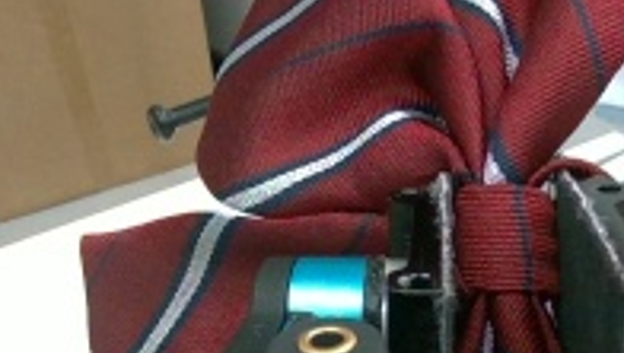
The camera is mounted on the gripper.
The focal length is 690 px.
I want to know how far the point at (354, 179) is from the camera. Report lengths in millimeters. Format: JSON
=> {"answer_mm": 98}
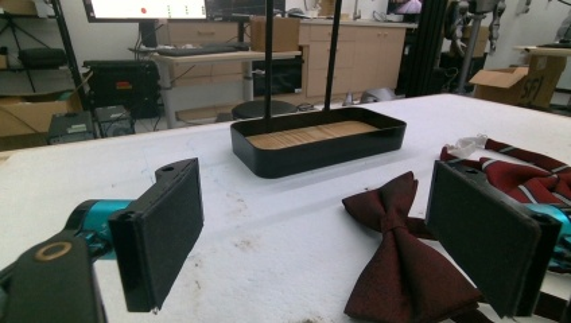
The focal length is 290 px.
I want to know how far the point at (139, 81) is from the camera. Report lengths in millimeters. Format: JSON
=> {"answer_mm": 2464}
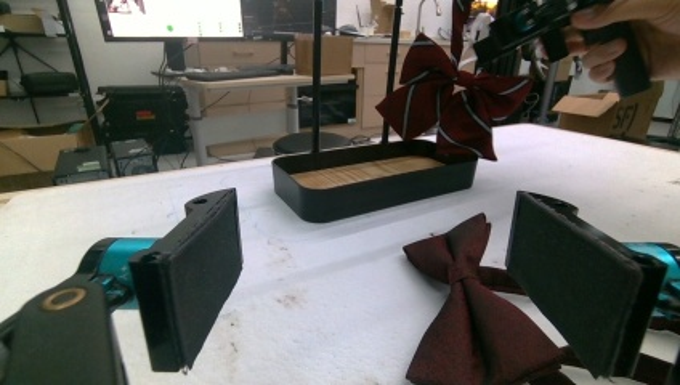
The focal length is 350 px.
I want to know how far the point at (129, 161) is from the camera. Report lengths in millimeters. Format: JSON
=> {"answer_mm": 1488}
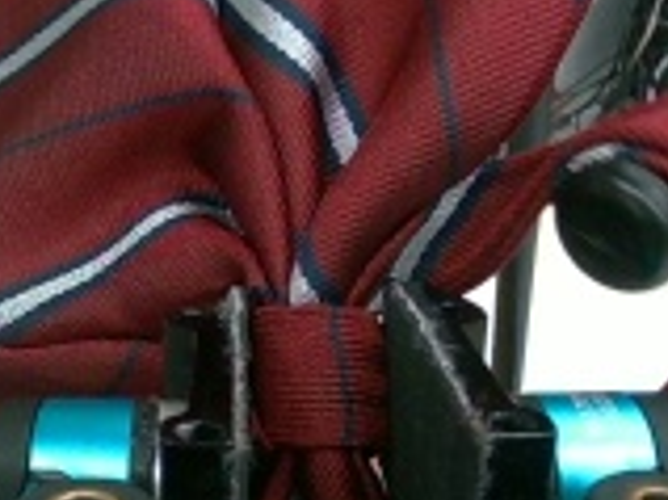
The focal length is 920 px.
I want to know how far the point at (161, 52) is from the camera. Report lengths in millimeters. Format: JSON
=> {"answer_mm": 98}
